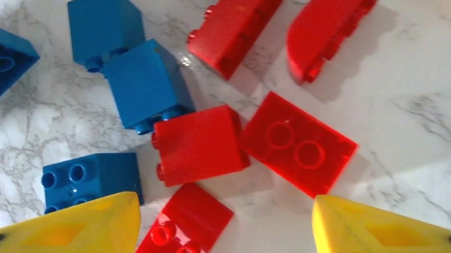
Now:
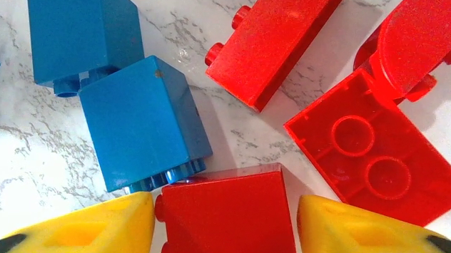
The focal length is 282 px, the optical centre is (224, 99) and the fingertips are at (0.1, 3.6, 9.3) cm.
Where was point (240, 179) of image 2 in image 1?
[205, 112]
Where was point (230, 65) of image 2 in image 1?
[202, 43]
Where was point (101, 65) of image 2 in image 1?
[118, 47]
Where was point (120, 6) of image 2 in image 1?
[130, 10]
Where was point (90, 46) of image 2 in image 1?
[110, 35]
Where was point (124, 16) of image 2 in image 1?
[132, 16]
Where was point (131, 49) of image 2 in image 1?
[138, 38]
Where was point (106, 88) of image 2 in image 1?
[122, 62]
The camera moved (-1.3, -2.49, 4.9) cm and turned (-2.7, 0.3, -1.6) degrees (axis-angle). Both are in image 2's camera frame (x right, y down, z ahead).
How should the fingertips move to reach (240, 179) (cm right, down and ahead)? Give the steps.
Same point in image 1: (205, 112)
Lens distortion: small
Without the rotation = (205, 112) rotated by (2.7, -0.3, 1.6) degrees = (203, 98)
Parallax in y = 98 − 179 = -81 px
Pixels from centre = 98 − 99 = -1 px
Depth = (focal length × move down − pixels from centre × move ahead) ÷ parallax = (282 × (-2.49) − (-1) × 4.9) ÷ (-81) = (-702.18 − (-4.9)) ÷ (-81) = -697.28 ÷ (-81) = 8.6 cm
Right of the camera = (x − centre x) × depth ÷ focal length = (240 − 224) × 8.6 ÷ 282 = 0.5 cm
Down from the camera = (y − centre y) × depth ÷ focal length = (179 − 99) × 8.6 ÷ 282 = 2.4 cm
Offset = (right, down, depth) − fingertips = (0.5, 2.4, 8.6) − (0.1, 3.6, 9.3) = (0.4, -1.2, -0.7) cm
Would closing now pinch that exact spot? maybe
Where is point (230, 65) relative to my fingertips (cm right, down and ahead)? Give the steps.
Same point in image 1: (202, 43)
Lens distortion: small
Without the rotation = (202, 43) rotated by (2.7, -0.3, 1.6) degrees = (202, 28)
Parallax in y = 28 − 65 = -37 px
Pixels from centre = 28 − 99 = -71 px
Depth = (focal length × move down − pixels from centre × move ahead) ÷ parallax = (282 × (-2.49) − (-71) × 4.9) ÷ (-37) = (-702.18 − (-347.9)) ÷ (-37) = -354.28 ÷ (-37) = 9.6 cm
Right of the camera = (x − centre x) × depth ÷ focal length = (230 − 224) × 9.6 ÷ 282 = 0.2 cm
Down from the camera = (y − centre y) × depth ÷ focal length = (65 − 99) × 9.6 ÷ 282 = -1.2 cm
Offset = (right, down, depth) − fingertips = (0.2, -1.2, 9.6) − (0.1, 3.6, 9.3) = (0.1, -4.8, 0.3) cm
Would closing now pinch that exact spot? no
